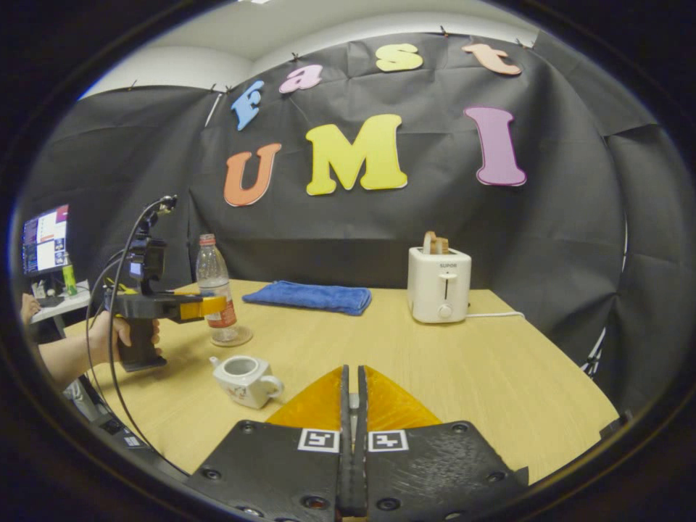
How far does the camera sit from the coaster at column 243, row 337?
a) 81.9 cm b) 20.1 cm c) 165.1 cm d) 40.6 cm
d) 40.6 cm
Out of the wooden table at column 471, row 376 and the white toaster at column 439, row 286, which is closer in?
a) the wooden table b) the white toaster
a) the wooden table
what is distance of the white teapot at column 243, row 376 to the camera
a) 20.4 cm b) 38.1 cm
a) 20.4 cm
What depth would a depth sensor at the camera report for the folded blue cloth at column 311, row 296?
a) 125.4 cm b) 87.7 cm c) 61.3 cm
c) 61.3 cm
